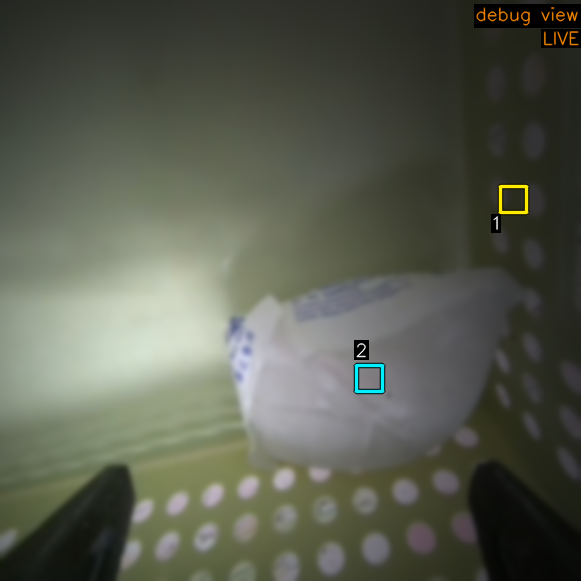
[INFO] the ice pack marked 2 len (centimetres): 9
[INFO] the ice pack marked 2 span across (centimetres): 6
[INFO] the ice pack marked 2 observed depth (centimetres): 12
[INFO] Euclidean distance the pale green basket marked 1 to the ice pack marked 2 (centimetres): 7
